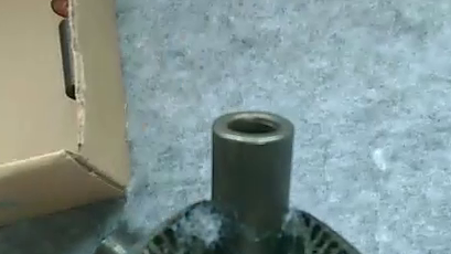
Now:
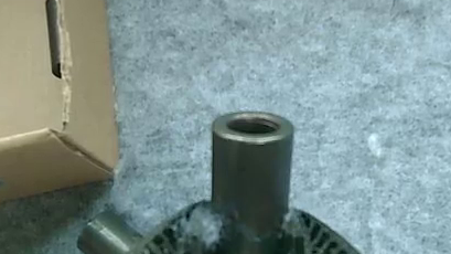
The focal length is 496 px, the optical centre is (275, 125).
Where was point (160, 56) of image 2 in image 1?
[170, 76]
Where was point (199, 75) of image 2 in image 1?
[208, 94]
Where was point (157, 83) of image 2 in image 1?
[167, 102]
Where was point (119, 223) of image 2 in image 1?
[132, 240]
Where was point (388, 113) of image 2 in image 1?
[393, 127]
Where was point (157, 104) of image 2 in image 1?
[167, 122]
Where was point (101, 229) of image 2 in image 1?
[115, 246]
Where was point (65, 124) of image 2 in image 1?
[80, 145]
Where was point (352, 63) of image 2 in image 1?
[357, 79]
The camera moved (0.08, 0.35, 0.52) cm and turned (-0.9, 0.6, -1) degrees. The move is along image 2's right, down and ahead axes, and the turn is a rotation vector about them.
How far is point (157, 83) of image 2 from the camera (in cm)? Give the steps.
In image 1: (167, 102)
Lens distortion: small
Corrected for the turn = (167, 102) rotated by (0.9, -0.6, 1) degrees = (162, 92)
Shift in y = 92 - 83 = 9 px, too small to triangulate
Depth by eye ≈ 21.5 cm
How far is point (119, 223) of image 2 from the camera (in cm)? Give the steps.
In image 1: (132, 240)
Lens distortion: small
Corrected for the turn = (132, 240) rotated by (0.9, -0.6, 1) degrees = (125, 230)
Shift in y = 230 - 223 = 7 px, too small to triangulate
Depth by eye ≈ 18.8 cm
